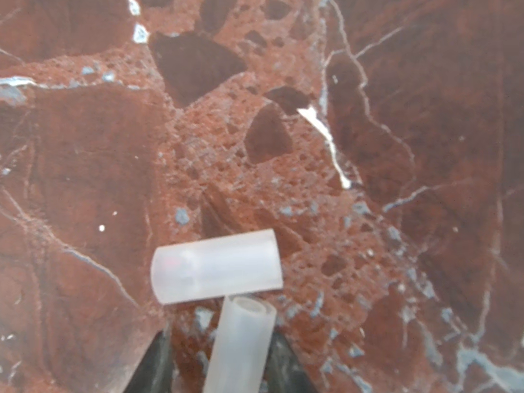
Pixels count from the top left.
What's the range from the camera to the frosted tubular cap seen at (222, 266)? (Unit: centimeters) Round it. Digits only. 10
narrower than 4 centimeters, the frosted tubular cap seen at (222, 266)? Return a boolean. True
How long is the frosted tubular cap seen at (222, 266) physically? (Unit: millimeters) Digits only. 38
